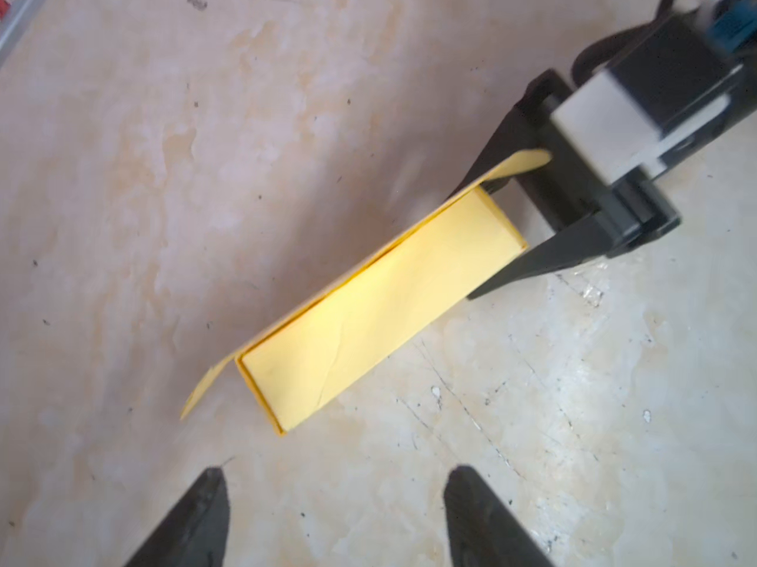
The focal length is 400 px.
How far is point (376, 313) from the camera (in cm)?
19.5
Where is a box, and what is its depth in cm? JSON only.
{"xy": [375, 308], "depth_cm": 19.5}
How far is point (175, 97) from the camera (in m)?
0.35
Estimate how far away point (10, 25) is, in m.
0.40
